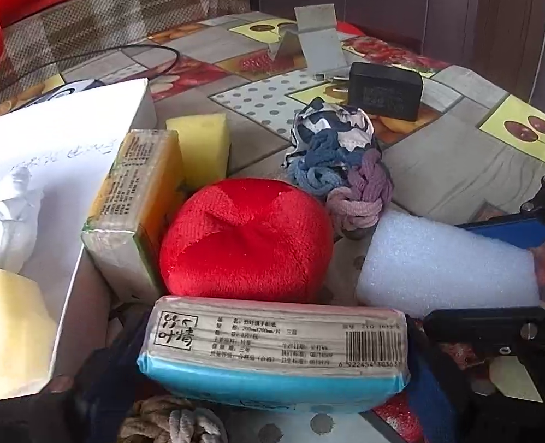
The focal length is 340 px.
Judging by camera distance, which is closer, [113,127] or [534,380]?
[534,380]

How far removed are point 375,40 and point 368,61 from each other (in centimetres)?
8.4

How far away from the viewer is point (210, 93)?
0.315 metres

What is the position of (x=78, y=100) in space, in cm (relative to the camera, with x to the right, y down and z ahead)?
(-16.4, -10.4, 23.9)

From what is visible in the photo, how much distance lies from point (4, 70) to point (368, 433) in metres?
0.718

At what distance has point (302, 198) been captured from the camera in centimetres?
12.7

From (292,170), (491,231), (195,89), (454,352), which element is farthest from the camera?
(195,89)

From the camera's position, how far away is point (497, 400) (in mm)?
60

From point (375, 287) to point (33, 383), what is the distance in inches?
6.02

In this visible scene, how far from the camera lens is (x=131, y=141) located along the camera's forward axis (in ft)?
0.492

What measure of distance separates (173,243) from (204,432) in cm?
6.7

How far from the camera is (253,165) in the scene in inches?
8.72

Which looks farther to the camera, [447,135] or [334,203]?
[447,135]

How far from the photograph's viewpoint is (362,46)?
40.5 centimetres

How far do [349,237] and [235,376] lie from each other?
0.109 m

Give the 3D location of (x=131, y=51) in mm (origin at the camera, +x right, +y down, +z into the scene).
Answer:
(-223, -273, 452)

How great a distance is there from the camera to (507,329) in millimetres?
96

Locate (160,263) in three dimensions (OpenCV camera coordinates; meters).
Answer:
(-0.041, 0.015, 0.119)

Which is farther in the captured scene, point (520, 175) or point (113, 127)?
point (113, 127)

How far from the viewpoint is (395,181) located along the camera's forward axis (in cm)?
20.7

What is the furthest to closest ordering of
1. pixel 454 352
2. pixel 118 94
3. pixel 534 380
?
pixel 118 94 > pixel 454 352 > pixel 534 380

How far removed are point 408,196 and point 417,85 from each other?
4.55 inches

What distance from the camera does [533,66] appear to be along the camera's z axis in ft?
1.124
